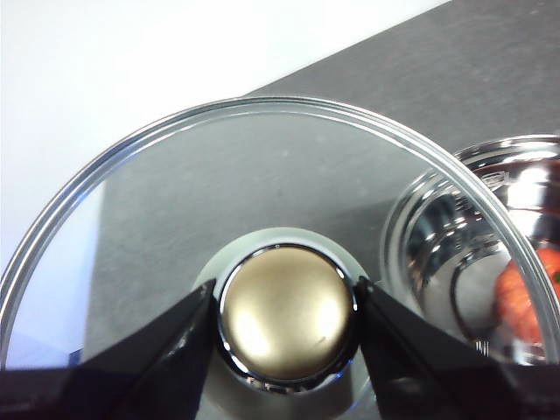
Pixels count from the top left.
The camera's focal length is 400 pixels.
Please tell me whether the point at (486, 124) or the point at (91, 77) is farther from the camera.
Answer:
point at (91, 77)
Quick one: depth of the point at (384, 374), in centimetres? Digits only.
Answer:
9.9
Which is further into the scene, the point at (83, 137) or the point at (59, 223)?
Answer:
point at (83, 137)
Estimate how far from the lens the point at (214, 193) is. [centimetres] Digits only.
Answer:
67.7
